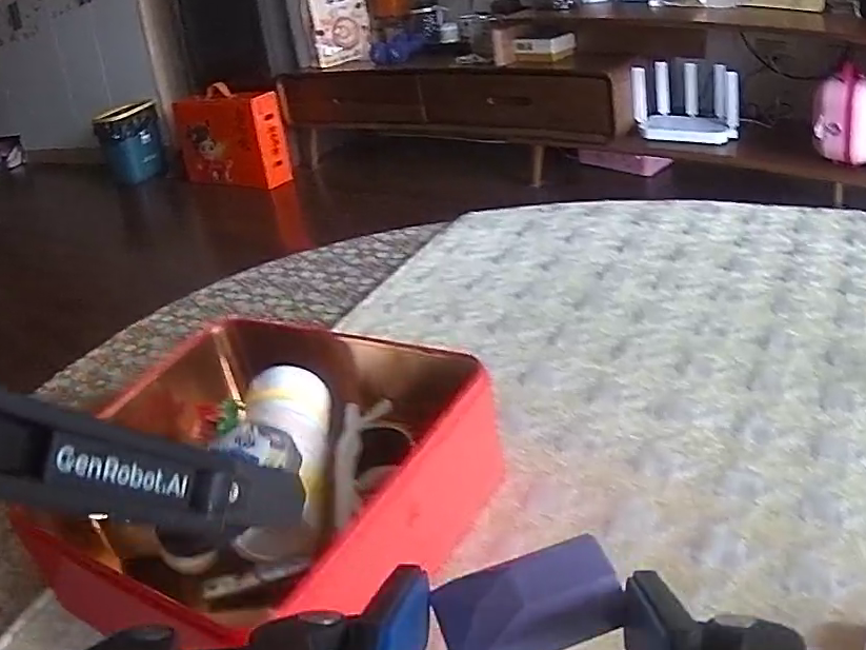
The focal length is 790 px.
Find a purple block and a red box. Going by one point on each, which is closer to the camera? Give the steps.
Purple block: pixel (524, 607), depth ≈ 13.3 cm
Red box: pixel (440, 465), depth ≈ 33.1 cm
Depths: 13.3 < 33.1
Answer: purple block
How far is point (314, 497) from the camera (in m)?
0.34
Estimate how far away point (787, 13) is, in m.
1.62
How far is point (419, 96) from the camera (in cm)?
203.7
